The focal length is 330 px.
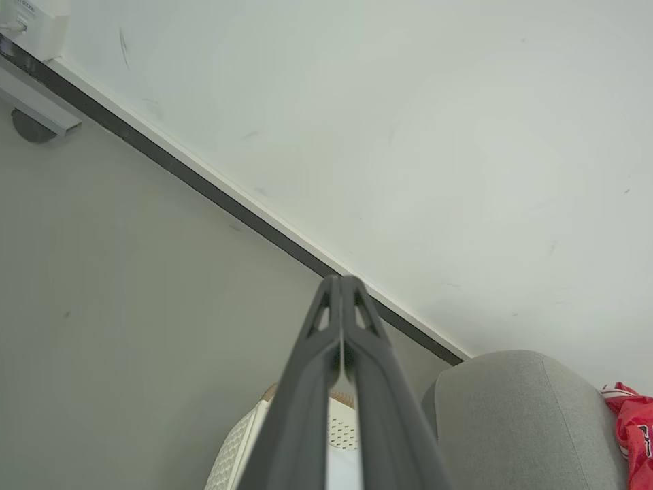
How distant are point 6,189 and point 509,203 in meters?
0.897

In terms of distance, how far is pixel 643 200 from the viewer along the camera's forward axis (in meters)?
0.621

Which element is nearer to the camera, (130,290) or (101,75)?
(130,290)

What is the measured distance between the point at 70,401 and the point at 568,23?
0.885m

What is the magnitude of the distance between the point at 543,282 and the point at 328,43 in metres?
0.703

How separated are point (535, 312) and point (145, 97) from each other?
1028 millimetres

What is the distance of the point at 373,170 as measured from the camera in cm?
68.1

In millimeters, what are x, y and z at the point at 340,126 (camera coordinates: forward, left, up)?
(642, -28, 227)

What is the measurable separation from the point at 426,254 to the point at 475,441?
0.397 m

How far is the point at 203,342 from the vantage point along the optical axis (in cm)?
56.7

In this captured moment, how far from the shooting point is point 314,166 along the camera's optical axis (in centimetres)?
69.7

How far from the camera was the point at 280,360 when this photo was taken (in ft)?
2.108

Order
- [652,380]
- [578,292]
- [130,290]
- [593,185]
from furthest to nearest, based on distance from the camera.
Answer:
[652,380], [578,292], [593,185], [130,290]

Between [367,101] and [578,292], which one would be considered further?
[578,292]

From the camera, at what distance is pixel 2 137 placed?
55.8cm

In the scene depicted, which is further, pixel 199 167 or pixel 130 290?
pixel 199 167

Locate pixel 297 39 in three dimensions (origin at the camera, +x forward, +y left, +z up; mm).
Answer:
(568, 48, 346)

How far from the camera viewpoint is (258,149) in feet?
2.282

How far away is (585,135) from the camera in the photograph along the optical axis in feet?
1.890

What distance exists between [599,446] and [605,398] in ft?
0.518

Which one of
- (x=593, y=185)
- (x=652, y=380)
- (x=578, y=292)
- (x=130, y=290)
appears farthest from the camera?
(x=652, y=380)

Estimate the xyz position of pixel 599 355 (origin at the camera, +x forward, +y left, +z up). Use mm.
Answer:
(885, -777, -314)

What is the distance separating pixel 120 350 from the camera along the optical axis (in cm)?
48.0
